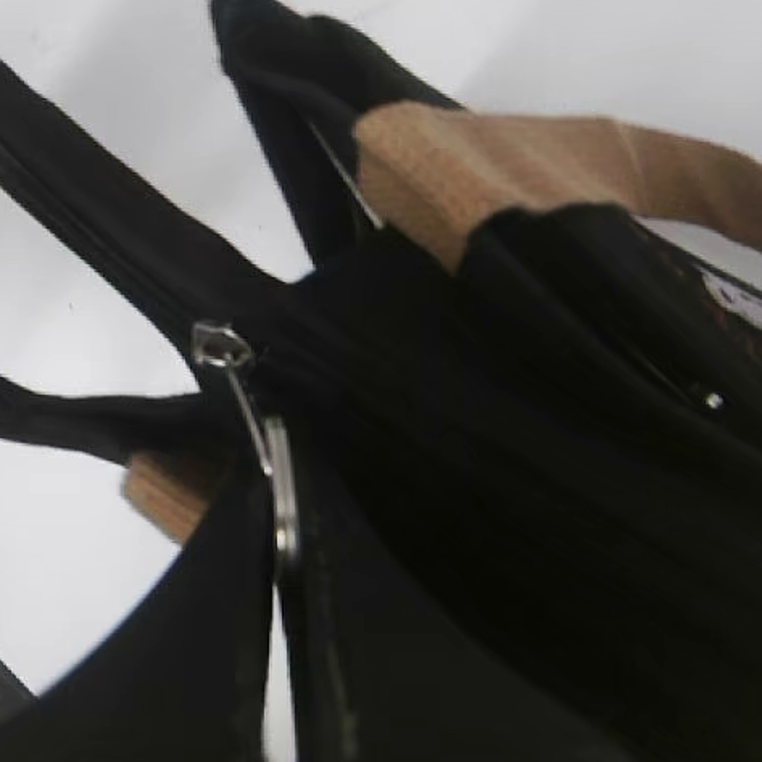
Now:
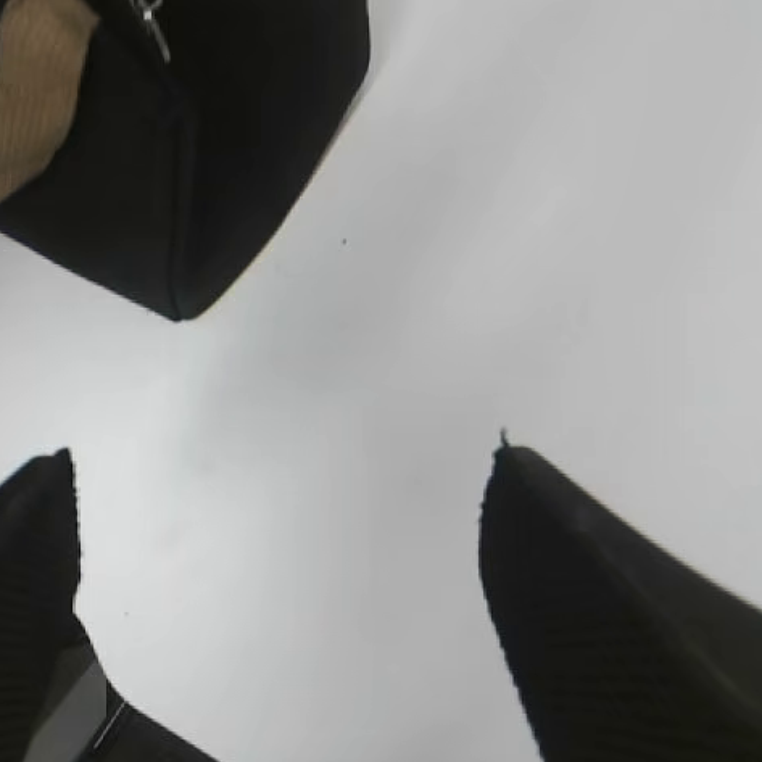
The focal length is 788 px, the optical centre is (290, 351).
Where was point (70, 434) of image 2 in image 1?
out of view
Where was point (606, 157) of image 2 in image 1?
out of view
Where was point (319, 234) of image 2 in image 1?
out of view
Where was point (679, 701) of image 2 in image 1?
on the gripper
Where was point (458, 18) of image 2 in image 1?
out of view
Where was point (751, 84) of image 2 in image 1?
out of view
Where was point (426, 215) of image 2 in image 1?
out of view
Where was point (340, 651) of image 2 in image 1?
out of view
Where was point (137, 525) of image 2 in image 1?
out of view
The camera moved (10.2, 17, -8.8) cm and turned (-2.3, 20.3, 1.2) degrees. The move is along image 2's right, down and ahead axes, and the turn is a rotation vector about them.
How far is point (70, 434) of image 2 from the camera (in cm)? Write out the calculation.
In image 1: out of view, so can't triangulate
Depth by eye: about 38.2 cm
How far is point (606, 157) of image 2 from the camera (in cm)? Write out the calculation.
In image 1: out of view, so can't triangulate
Depth by eye: about 39.5 cm
